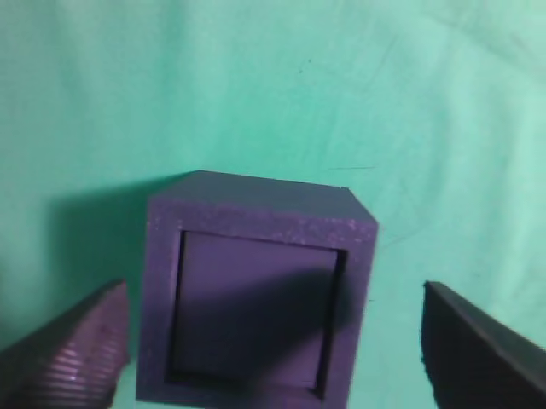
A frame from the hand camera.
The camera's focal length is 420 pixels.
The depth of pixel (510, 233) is 234 mm.
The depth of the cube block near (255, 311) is 165 mm.
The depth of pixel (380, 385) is 254 mm.
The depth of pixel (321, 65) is 223 mm.
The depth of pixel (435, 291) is 108 mm.
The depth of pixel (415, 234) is 236 mm.
